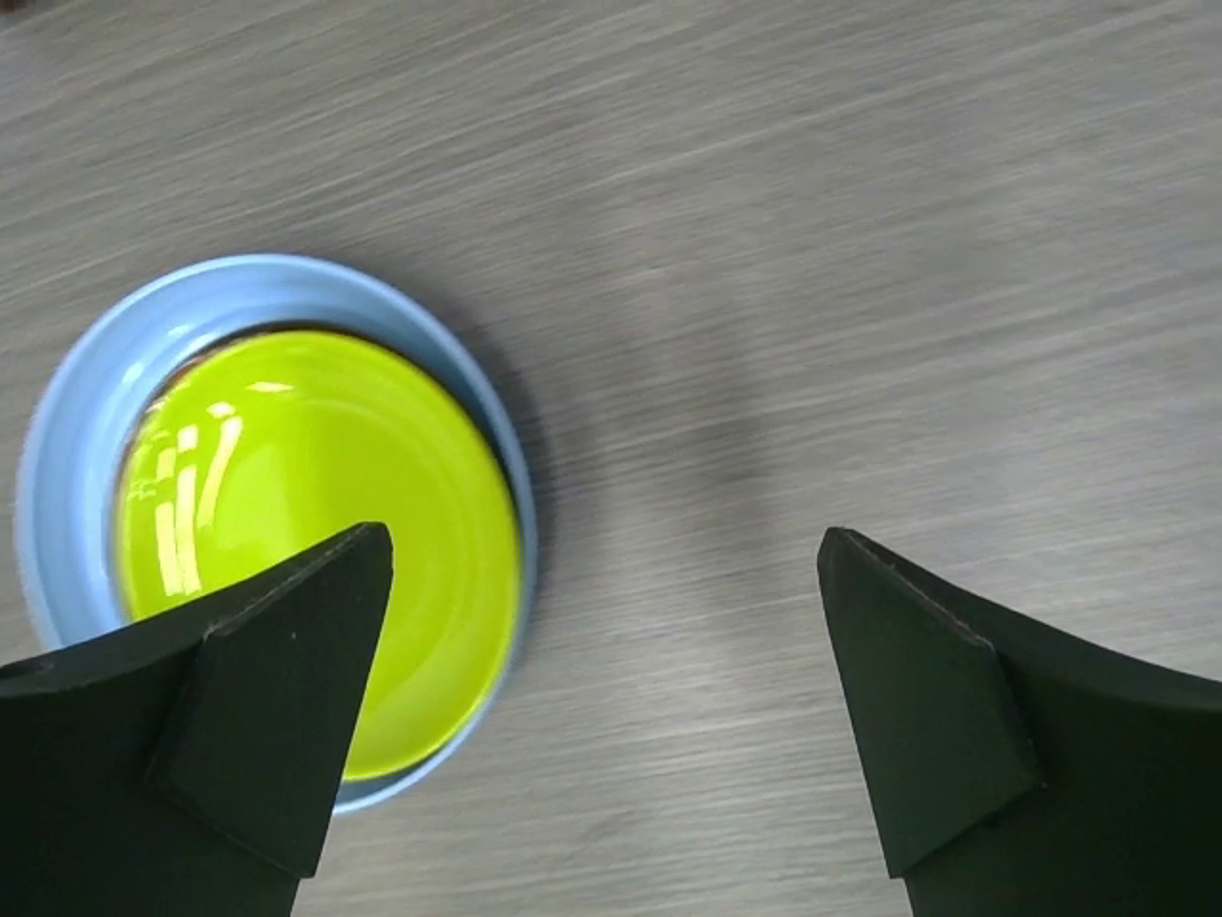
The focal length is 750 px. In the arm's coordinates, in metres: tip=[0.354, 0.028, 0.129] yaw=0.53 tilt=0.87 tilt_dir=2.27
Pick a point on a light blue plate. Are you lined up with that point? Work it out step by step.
Light blue plate: at (100, 392)
Spot straight below the gripper: (669, 504)
Offset right in the image ≈ -0.210 m
Offset up in the image ≈ 0.037 m
Image right, in the arm's axes = (cos(yaw), sin(yaw)) = (cos(0.53), sin(0.53)) = (0.863, 0.506)
Image up, in the arm's axes = (-sin(yaw), cos(yaw)) = (-0.506, 0.863)
Move = offset right × image right + offset up × image up = -0.210 × (0.863, 0.506) + 0.037 × (-0.506, 0.863) = (-0.200, -0.074) m
New position = tip + move = (0.354, 0.028) + (-0.200, -0.074) = (0.154, -0.046) m
Distance to move = √((-0.200)² + (-0.074)²) = 0.213 m
Lined up (within 0.02 m)? 0.213 ≥ 0.02, so no
